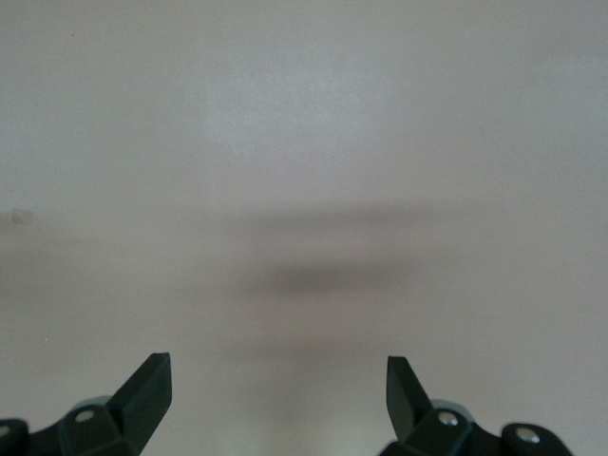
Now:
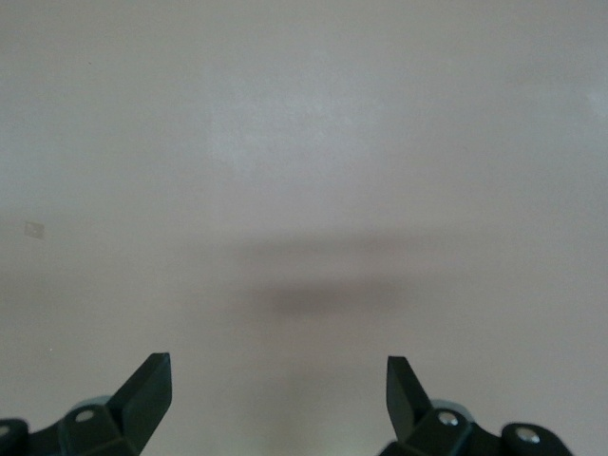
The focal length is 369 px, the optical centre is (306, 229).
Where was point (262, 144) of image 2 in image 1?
[262, 125]
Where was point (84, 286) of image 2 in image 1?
[77, 275]
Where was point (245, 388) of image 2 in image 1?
[246, 378]
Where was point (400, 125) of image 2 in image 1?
[411, 103]
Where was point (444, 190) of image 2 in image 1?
[456, 174]
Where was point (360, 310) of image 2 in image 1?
[365, 299]
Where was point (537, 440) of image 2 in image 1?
on the gripper
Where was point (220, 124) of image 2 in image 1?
[216, 103]
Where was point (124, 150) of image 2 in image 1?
[114, 131]
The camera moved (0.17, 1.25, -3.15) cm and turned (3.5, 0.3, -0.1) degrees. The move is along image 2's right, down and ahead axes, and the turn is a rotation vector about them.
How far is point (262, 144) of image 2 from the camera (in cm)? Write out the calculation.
Same point in image 1: (262, 125)
Lens distortion: small
With the camera's turn undone = (262, 125) rotated by (-3.5, -0.3, 0.1) degrees = (261, 149)
Parallax in y = 149 - 144 = 5 px, too small to triangulate
Estimated depth ≈ 53.8 cm
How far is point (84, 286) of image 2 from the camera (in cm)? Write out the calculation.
Same point in image 1: (77, 275)
Lens distortion: small
With the camera's turn undone = (77, 275) rotated by (-3.5, -0.3, 0.1) degrees = (72, 298)
Parallax in x = 72 - 84 = -12 px
Pixels from centre = 72 - 306 = -234 px
Depth = (focal length × move right - pixels from centre × move ahead) / parallax = (369 × 0.17 - (-234) × (-3.15)) / (-12) = (62.73 - 737.1) / (-12) = -674.37 / (-12) = 56.2 cm
